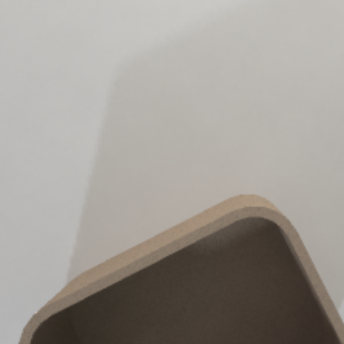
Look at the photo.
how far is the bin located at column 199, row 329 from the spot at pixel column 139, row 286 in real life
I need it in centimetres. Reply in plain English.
Straight-line distance, the spot at pixel column 139, row 286 to the bin located at column 199, row 329: 3.9 cm.

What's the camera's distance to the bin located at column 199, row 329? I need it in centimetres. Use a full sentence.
The distance between the camera and the bin located at column 199, row 329 comes out to 30.3 cm.

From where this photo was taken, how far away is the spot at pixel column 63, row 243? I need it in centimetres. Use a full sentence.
Seen from the camera, the spot at pixel column 63, row 243 lies at a depth of 31.0 cm.

